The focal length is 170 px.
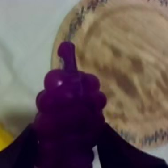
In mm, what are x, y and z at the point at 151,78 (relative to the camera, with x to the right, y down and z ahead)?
(126, -10, 304)

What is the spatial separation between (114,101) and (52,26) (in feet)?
0.608

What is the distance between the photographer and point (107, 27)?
31.2 centimetres

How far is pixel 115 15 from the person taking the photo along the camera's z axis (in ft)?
1.014

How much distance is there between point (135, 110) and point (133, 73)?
0.223 feet

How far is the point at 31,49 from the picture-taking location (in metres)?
0.328

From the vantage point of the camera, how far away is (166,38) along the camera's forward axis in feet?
0.981

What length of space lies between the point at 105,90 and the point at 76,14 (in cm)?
15.4

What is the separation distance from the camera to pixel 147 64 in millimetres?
303

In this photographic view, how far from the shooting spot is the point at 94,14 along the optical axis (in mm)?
311

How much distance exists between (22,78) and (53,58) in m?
0.074

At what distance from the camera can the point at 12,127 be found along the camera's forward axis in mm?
318

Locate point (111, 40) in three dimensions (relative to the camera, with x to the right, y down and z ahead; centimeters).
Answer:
(5.2, -8.1, 31.2)

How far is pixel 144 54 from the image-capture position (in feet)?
0.994
